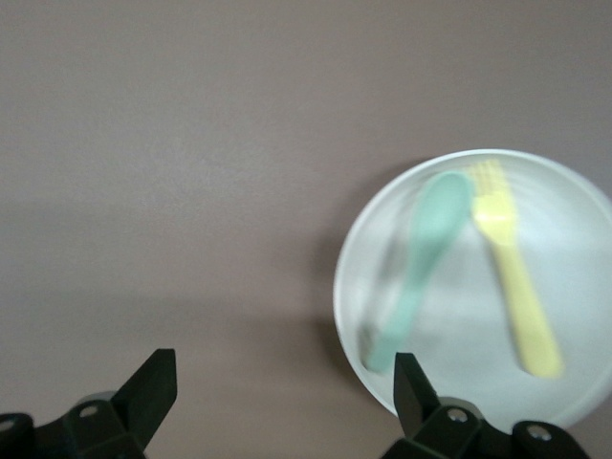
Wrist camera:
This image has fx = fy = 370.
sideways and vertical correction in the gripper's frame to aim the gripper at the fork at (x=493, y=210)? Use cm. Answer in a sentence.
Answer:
The sideways and vertical offset from the gripper's axis to the fork at (x=493, y=210) is 14.1 cm to the right and 7.0 cm up.
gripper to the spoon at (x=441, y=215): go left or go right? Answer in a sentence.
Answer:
In the photo, the spoon at (x=441, y=215) is found to the right of the gripper.
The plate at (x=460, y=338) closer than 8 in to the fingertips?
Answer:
yes
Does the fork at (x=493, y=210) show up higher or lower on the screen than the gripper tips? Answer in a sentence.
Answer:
In the frame, the fork at (x=493, y=210) appears higher than the gripper tips.
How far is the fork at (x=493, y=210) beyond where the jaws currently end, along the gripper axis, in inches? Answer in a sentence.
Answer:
Along where the gripper points, the separation between its tips and the fork at (x=493, y=210) is 4.1 in.
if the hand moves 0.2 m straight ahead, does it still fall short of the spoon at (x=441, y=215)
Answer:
no
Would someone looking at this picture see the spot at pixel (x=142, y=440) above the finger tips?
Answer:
No.
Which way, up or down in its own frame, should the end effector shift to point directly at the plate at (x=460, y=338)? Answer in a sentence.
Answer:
For pointing at the plate at (x=460, y=338), the required vertical shift in the gripper frame is down.
